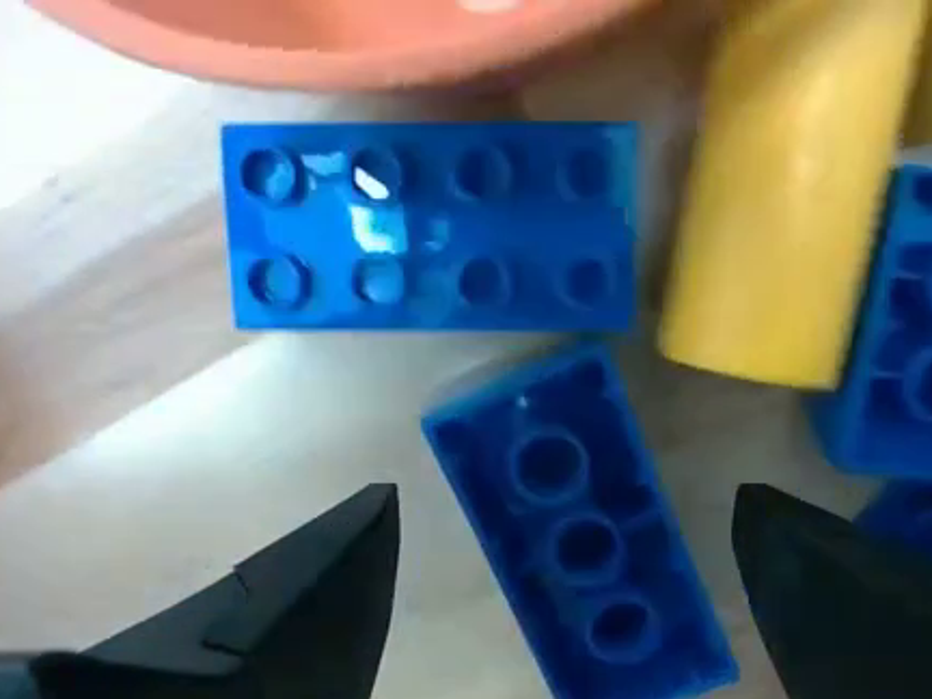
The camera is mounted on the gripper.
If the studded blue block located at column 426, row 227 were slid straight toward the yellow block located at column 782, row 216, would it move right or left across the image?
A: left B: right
B: right
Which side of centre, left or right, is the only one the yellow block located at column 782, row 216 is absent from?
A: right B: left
B: left
